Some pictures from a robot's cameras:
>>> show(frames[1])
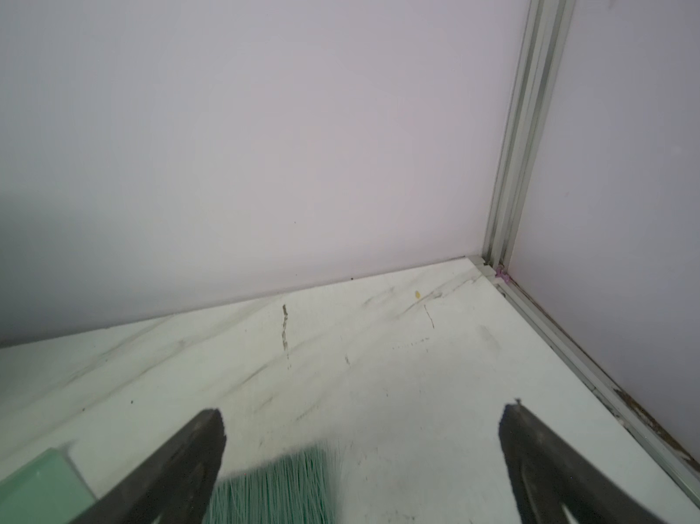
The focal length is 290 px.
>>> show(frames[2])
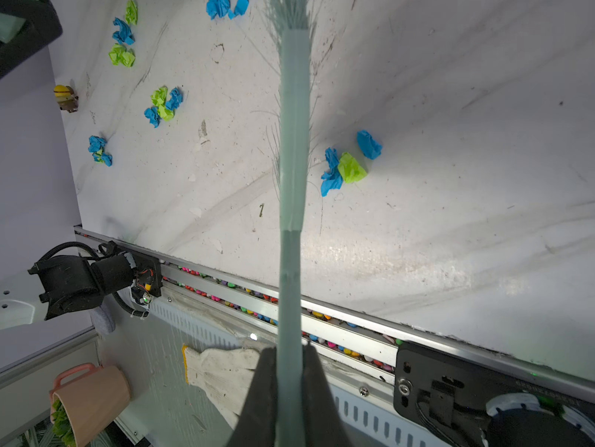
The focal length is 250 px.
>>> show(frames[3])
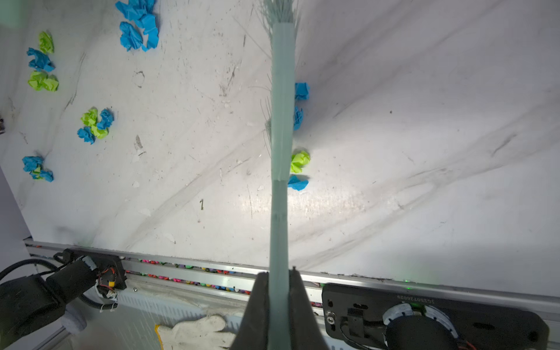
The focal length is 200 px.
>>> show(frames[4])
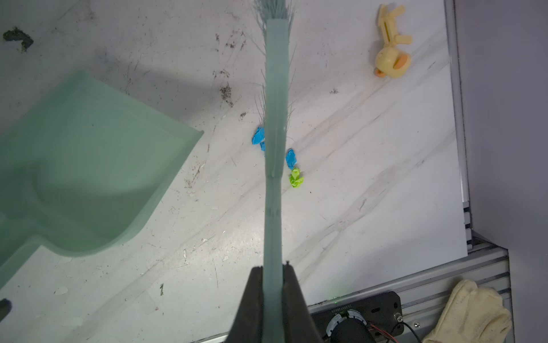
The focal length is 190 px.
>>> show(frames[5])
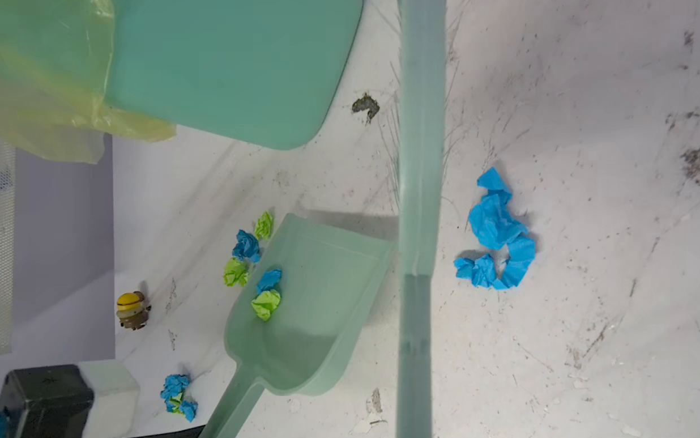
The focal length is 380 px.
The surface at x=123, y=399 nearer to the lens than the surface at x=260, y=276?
yes
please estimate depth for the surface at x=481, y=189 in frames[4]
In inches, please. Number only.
13.3
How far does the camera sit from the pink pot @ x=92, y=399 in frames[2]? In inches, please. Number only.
22.8
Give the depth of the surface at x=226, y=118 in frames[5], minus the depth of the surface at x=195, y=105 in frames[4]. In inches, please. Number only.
2.5
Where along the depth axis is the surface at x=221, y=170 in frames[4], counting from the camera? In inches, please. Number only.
10.8
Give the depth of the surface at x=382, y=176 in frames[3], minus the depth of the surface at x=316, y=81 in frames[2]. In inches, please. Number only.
-1.6
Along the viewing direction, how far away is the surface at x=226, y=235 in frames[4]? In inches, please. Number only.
11.2
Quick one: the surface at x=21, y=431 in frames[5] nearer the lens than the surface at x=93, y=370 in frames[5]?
yes
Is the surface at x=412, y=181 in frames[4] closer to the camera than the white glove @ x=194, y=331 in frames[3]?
yes
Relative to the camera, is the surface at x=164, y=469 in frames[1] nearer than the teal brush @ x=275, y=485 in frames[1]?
yes
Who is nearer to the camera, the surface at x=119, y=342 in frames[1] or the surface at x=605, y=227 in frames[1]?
surface at x=605, y=227 in frames[1]
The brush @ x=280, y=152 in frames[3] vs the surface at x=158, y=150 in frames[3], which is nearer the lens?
brush @ x=280, y=152 in frames[3]
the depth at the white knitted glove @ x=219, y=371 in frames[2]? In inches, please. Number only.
15.8
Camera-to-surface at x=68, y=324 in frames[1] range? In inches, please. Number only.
15.6
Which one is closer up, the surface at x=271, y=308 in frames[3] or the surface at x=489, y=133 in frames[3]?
surface at x=271, y=308 in frames[3]
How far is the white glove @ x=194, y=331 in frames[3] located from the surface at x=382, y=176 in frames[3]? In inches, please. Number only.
16.0
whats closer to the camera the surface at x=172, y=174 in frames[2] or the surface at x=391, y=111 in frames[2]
surface at x=391, y=111 in frames[2]
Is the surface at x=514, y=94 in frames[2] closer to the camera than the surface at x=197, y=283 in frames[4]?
yes
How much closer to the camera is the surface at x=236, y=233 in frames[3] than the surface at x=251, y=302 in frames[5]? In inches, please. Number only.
3.1
